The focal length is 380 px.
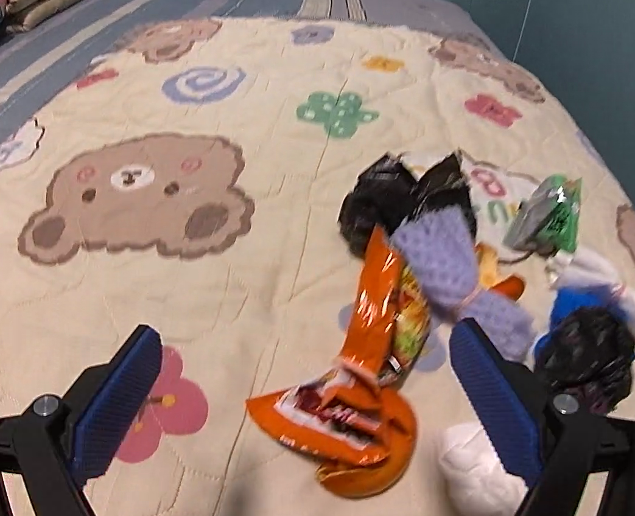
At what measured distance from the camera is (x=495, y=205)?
33.3 cm

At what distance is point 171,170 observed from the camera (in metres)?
0.345

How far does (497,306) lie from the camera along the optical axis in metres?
0.223

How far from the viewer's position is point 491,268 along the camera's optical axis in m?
0.288

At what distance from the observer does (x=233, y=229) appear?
0.304 meters

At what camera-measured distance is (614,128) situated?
0.769 meters

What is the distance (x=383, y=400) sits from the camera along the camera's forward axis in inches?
7.66

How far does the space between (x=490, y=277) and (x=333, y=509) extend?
0.211m

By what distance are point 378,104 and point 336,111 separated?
58 millimetres

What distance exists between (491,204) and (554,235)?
0.247ft

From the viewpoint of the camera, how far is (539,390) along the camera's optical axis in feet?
0.256

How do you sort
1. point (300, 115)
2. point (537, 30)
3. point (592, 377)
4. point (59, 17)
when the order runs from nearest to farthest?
point (592, 377)
point (300, 115)
point (59, 17)
point (537, 30)

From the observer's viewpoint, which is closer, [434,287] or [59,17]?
[434,287]

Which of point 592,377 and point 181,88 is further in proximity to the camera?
point 181,88

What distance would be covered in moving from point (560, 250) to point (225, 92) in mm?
426

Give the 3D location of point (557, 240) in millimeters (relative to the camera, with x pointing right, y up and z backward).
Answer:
(207, 11, -274)

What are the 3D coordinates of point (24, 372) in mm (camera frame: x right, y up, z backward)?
(-201, -86, -192)

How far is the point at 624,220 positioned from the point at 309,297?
37.7 centimetres

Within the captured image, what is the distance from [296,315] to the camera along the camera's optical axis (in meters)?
0.259

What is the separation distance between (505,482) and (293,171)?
12.26 inches

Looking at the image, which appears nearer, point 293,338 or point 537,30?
point 293,338

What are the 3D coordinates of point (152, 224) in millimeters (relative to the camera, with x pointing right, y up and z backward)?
(-143, 27, -301)

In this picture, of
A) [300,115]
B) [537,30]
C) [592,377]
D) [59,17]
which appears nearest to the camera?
[592,377]
